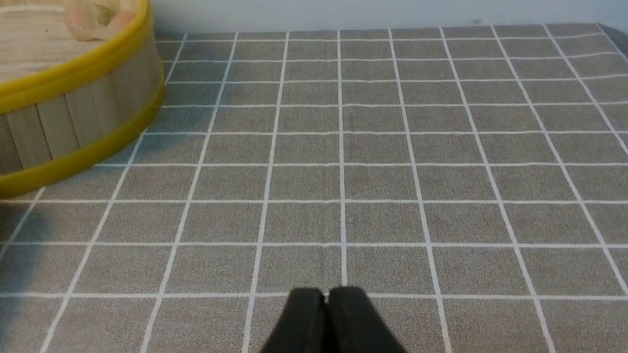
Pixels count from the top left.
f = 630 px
pixel (x=100, y=123) depth from viewpoint = 0.387 metres
true distance pixel (x=347, y=252) to pixel (x=483, y=274) = 0.068 metres
farthest of pixel (x=397, y=33) and pixel (x=284, y=238) = pixel (x=397, y=33)
pixel (x=347, y=252) depth from viewpoint = 0.332 metres
